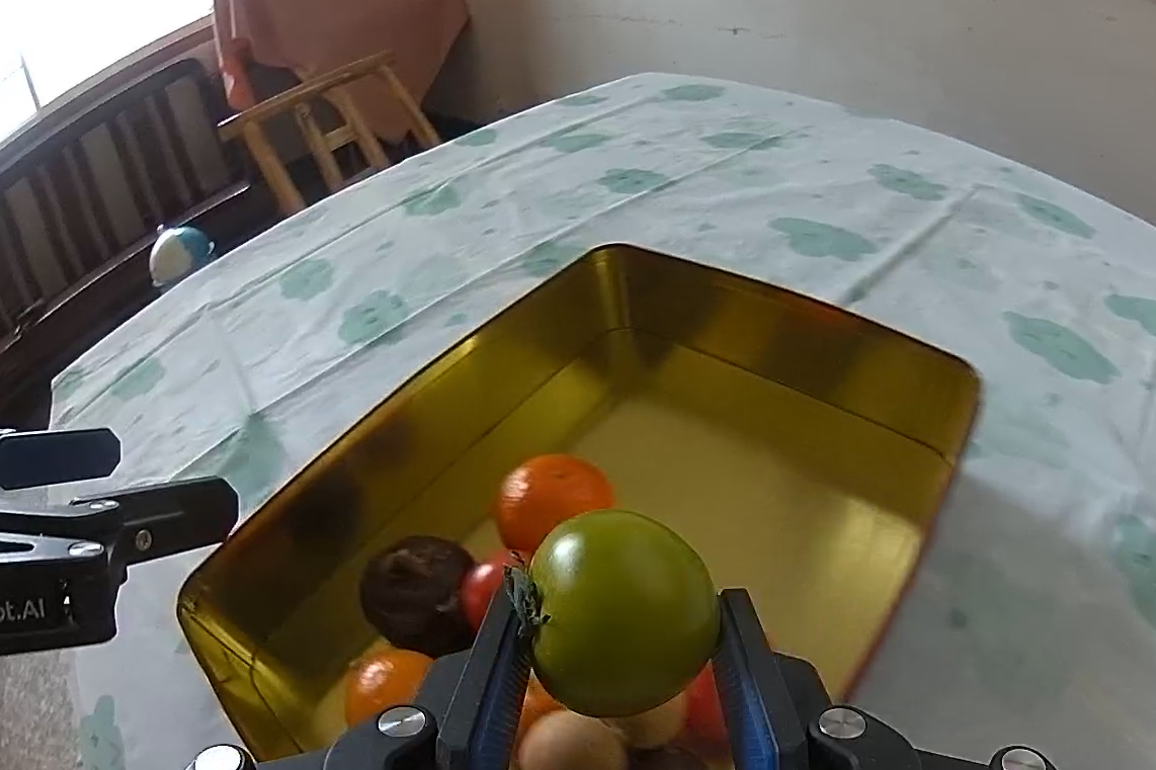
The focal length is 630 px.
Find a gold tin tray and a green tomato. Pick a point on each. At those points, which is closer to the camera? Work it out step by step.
Gold tin tray: at (775, 425), depth ≈ 25.0 cm
Green tomato: at (624, 594), depth ≈ 9.8 cm
Compare the depths: 9.8 < 25.0
Closer: green tomato
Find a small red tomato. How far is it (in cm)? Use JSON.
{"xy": [703, 717], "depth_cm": 15.5}
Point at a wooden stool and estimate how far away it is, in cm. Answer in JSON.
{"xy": [337, 82], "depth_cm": 98.2}
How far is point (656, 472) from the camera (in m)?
0.241
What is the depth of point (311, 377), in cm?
31.3
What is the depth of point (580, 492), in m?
0.198
